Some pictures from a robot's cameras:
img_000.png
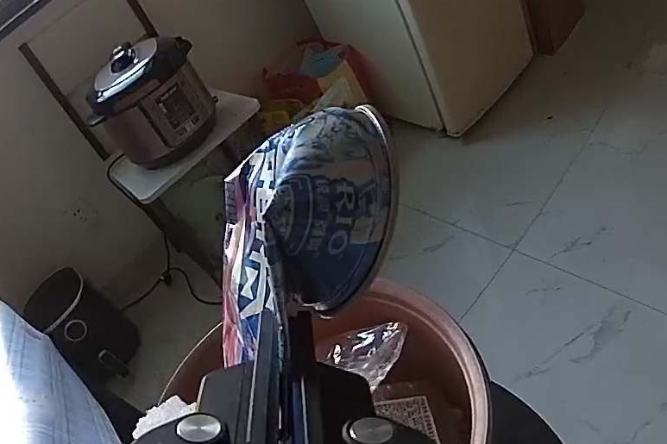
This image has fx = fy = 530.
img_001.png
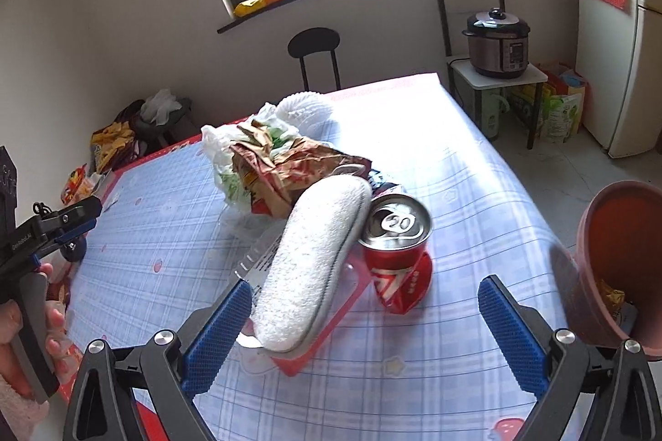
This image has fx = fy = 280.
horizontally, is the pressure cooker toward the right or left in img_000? left
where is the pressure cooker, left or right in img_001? right
